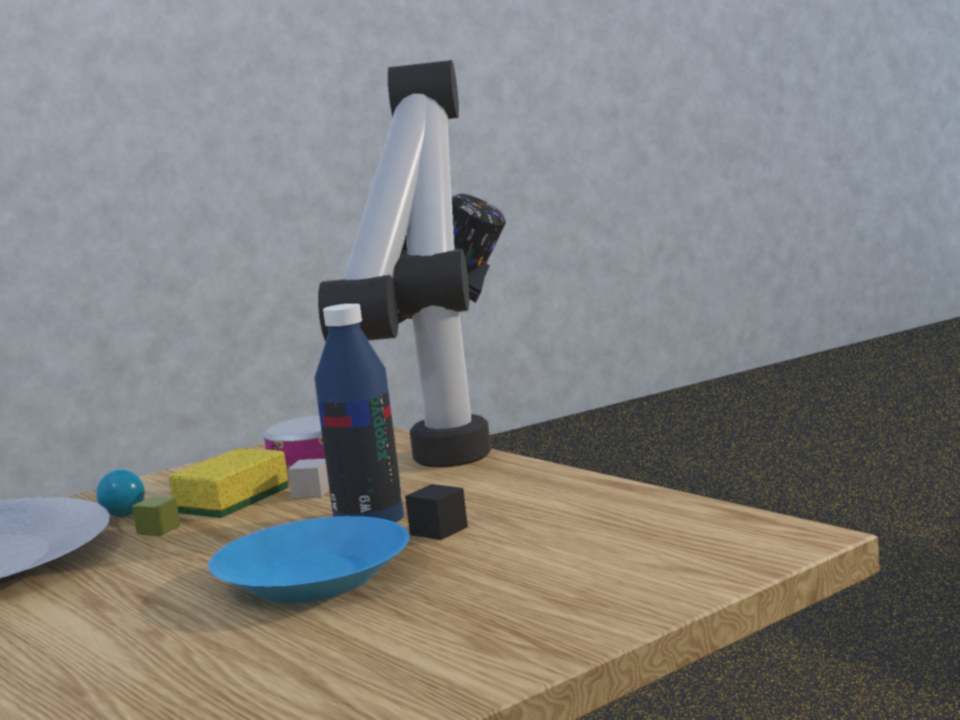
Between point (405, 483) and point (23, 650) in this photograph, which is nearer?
point (23, 650)

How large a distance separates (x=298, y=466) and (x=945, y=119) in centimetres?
468.6

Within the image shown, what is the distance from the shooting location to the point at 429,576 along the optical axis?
99.6 centimetres

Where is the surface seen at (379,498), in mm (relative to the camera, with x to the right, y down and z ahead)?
(-83, 115, 1118)

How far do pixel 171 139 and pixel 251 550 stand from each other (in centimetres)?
293.9

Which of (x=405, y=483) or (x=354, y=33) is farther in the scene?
(x=354, y=33)

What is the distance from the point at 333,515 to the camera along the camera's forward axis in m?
1.139

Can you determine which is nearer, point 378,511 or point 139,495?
point 378,511

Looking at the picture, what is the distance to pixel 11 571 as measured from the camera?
110.3cm

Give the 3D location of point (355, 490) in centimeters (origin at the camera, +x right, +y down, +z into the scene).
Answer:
(-10.3, 10.8, 111.4)

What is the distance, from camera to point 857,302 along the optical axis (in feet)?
17.093

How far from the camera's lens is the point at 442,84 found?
4.361 feet

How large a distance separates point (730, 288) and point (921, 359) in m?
0.723

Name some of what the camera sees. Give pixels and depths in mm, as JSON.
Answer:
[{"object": "ball", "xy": [120, 492], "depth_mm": 1217}, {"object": "sponge", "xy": [229, 482], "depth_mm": 1206}]

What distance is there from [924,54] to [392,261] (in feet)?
14.779

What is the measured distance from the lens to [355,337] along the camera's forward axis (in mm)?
1107

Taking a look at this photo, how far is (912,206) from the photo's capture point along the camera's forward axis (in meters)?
5.300

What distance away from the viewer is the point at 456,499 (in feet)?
3.562
